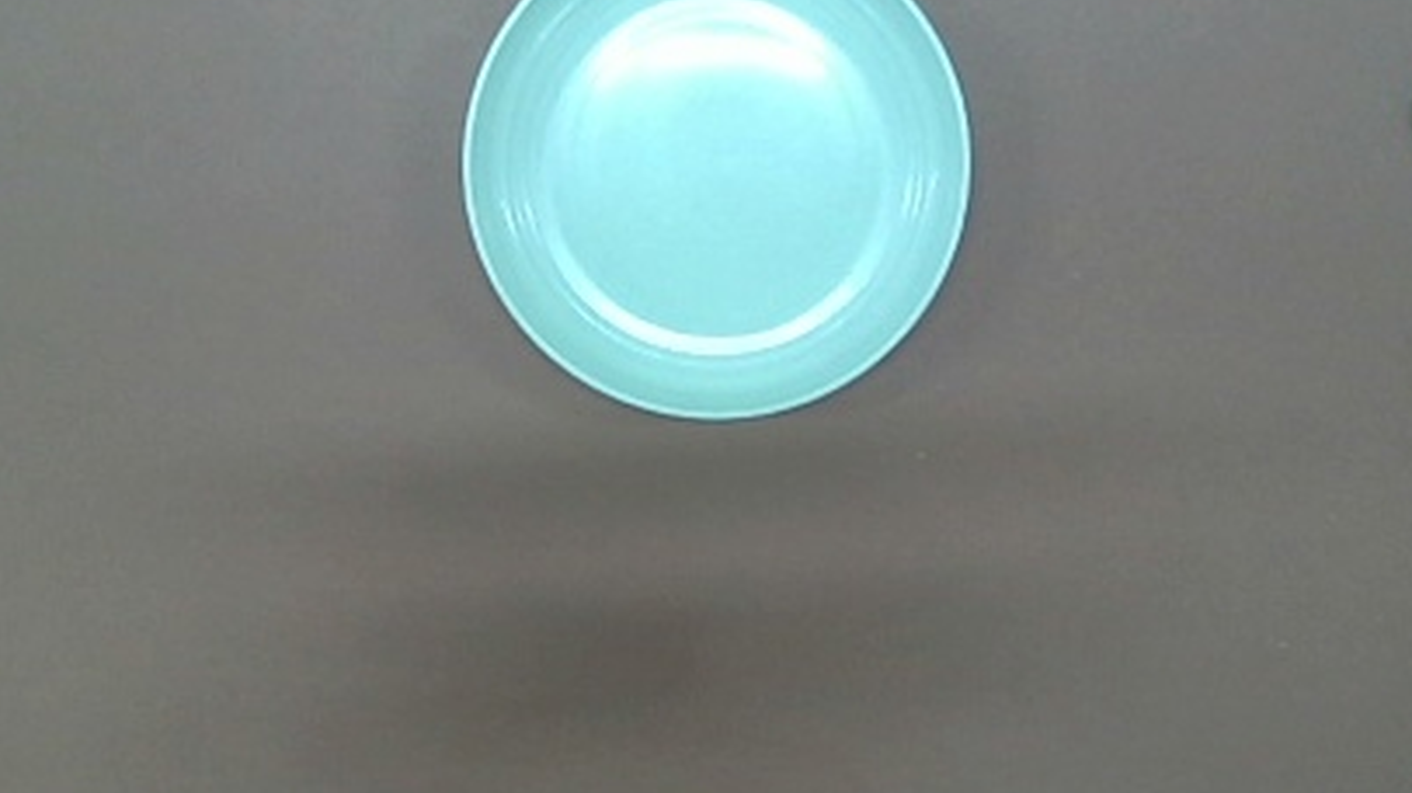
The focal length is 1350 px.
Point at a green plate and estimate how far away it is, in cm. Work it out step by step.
Position in the image: (718, 165)
Edge pixels: (464, 165), (968, 165)
Size in pixels = 968 - 464 = 504 px
Real size ≈ 19.6 cm
Depth = focal length * real size / size in pixels = 1350 * 19.6 / 504 = 52.5 cm
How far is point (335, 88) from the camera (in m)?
0.547
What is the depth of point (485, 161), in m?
0.528
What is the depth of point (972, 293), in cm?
55.5
